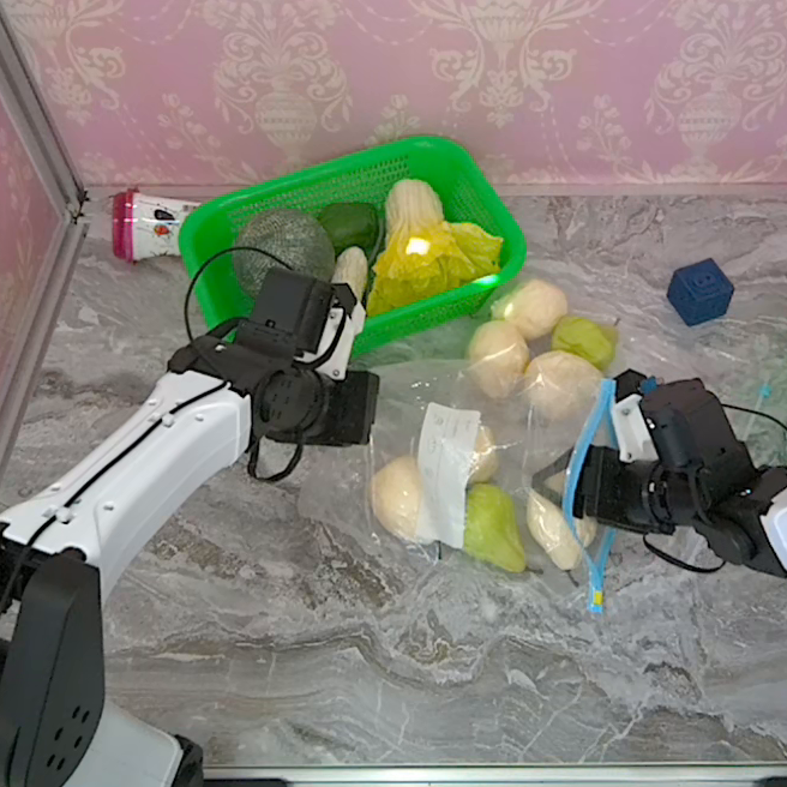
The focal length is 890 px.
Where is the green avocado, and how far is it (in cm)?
(347, 223), 111.6 cm
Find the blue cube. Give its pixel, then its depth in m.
(701, 292), 1.057 m
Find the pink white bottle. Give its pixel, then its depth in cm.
(143, 226), 109.4 cm
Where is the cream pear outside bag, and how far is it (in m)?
(535, 306), 1.033 m
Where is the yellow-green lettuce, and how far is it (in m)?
(416, 264), 1.015 m
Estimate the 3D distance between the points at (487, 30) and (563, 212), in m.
0.28
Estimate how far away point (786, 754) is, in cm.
79.2
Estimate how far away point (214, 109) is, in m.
1.15
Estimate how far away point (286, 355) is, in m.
0.69
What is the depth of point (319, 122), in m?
1.18
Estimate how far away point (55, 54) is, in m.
1.09
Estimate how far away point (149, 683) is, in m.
0.83
